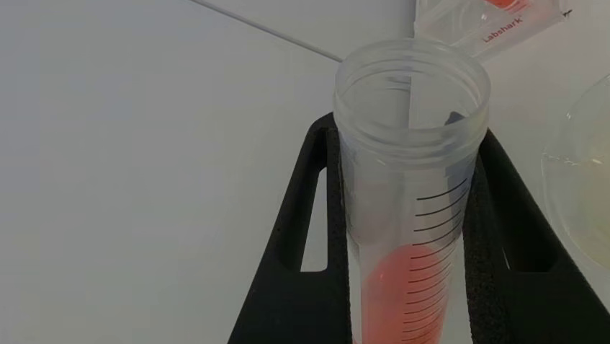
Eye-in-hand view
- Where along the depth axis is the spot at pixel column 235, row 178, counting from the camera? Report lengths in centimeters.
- 38.2 cm.
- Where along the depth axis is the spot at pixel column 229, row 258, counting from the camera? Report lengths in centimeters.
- 36.5 cm.
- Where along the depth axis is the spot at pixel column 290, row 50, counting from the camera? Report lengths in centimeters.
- 43.3 cm.
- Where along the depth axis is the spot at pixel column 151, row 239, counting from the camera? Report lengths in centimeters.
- 34.5 cm.
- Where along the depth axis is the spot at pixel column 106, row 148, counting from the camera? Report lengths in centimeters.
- 34.8 cm.
